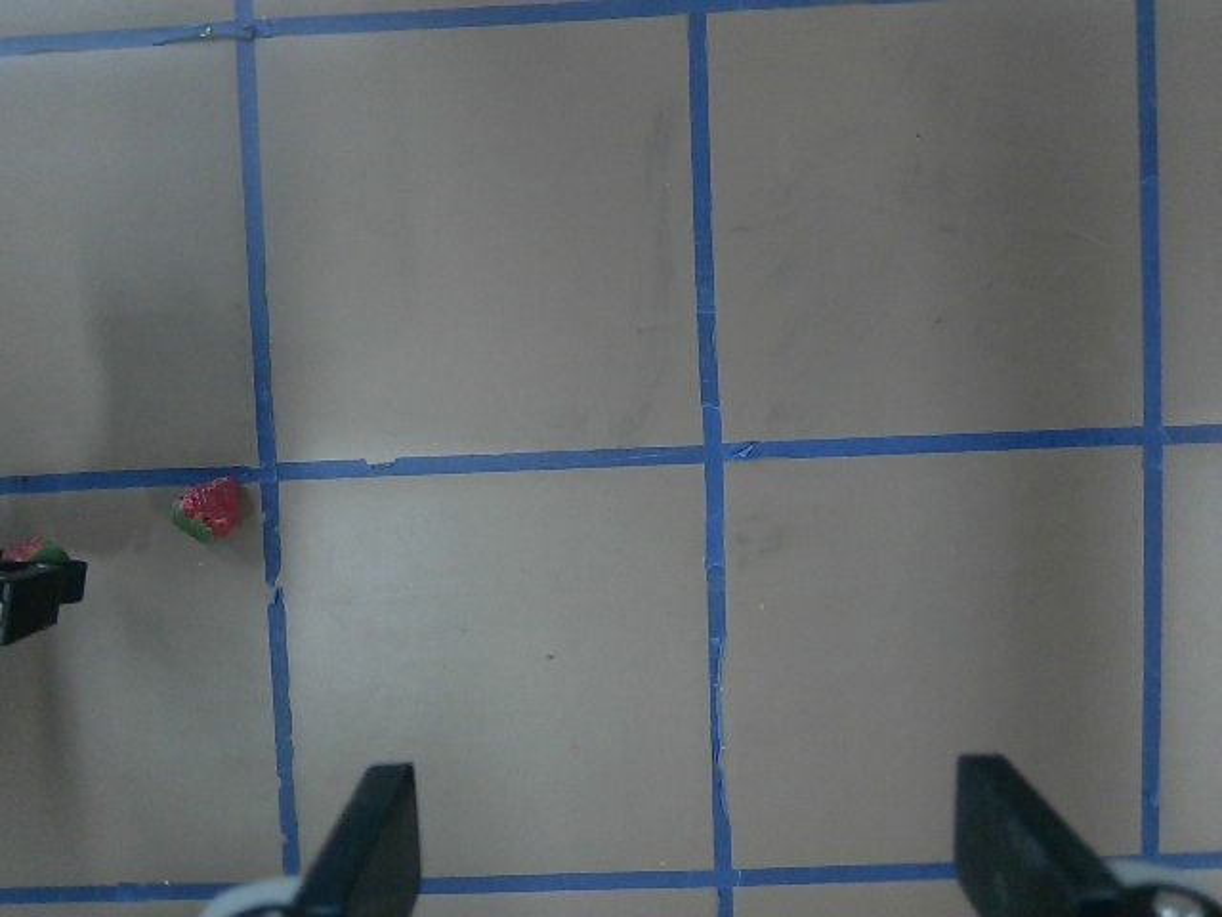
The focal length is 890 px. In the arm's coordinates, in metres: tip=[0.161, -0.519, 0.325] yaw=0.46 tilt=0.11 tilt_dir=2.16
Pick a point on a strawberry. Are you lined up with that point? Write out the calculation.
Strawberry: pixel (210, 507)
Spot straight below the gripper: (651, 569)
Gap right in the picture ≈ -0.228 m
Gap up in the picture ≈ 0.039 m
Picture right, in the arm's axes = (cos(yaw), sin(yaw)) = (cos(0.46), sin(0.46)) = (0.896, 0.444)
Picture up, in the arm's axes = (-sin(yaw), cos(yaw)) = (-0.444, 0.896)
Move = gap right · picture right + gap up · picture up = -0.228 · (0.896, 0.444) + 0.039 · (-0.444, 0.896) = (-0.222, -0.066) m
Goal = tip + move = (0.161, -0.519) + (-0.222, -0.066) = (-0.061, -0.585) m
Distance to move = √((-0.222)² + (-0.066)²) = 0.232 m
Lined up (within 0.02 m)? 0.232 ≥ 0.02, so no
